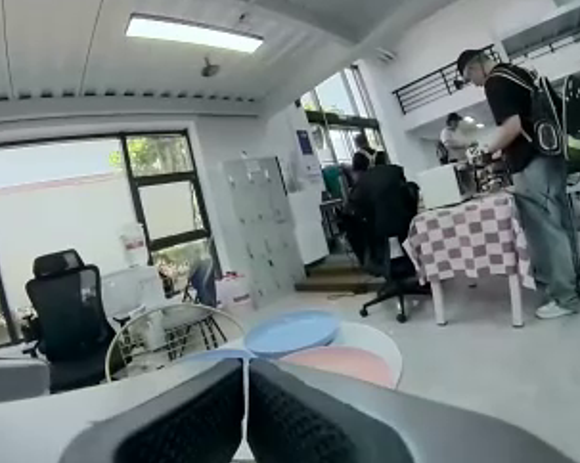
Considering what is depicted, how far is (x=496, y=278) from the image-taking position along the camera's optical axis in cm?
223.1

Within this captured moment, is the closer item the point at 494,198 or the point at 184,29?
the point at 494,198

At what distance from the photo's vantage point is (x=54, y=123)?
90.29 inches

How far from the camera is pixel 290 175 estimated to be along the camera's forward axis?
4.495 metres

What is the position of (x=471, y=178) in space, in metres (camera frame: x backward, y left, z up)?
(-1.913, -1.296, 0.357)

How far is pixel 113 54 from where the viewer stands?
2061 mm

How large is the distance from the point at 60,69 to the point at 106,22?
2.397 ft

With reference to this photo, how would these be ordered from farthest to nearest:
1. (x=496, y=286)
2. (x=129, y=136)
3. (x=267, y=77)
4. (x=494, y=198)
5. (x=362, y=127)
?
(x=362, y=127), (x=267, y=77), (x=129, y=136), (x=496, y=286), (x=494, y=198)

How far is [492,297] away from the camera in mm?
1948

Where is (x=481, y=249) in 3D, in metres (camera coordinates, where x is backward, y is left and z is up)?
(-1.549, -1.098, -0.110)

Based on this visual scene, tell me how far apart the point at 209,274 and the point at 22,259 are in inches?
83.61

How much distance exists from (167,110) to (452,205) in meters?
3.146

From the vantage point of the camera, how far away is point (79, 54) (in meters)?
1.860

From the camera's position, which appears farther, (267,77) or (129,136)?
(267,77)

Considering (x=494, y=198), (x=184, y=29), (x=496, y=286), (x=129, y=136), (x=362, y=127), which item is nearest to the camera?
(x=494, y=198)

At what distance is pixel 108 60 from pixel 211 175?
1767mm

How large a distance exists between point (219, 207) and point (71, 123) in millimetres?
1955

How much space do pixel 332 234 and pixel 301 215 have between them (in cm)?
104.4

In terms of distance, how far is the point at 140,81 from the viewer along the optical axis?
8.681 ft

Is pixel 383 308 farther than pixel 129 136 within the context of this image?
No

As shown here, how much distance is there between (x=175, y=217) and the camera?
3.499m

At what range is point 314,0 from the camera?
2.240 meters

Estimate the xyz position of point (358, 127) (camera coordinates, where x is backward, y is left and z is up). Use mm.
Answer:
(-5609, -1411, 2068)
